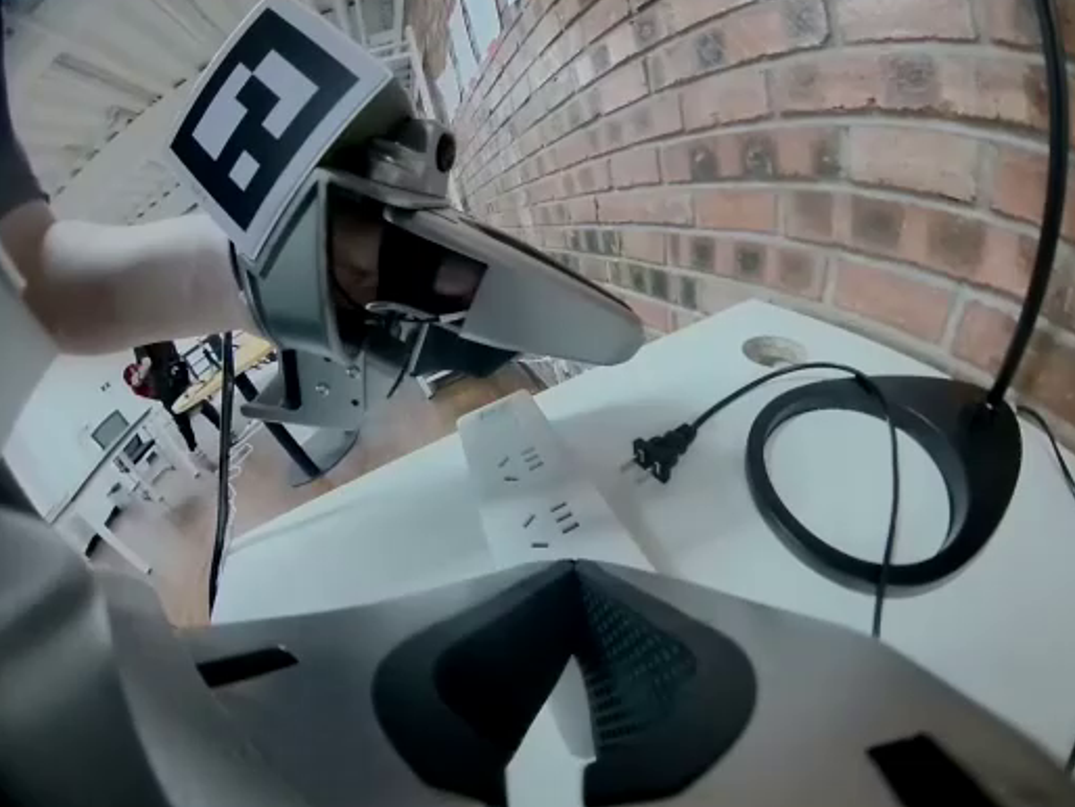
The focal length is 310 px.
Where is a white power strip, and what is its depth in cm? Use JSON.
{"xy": [540, 509], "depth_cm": 13.7}
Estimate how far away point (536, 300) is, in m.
0.100
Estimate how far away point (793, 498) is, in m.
0.142
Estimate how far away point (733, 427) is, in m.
0.191
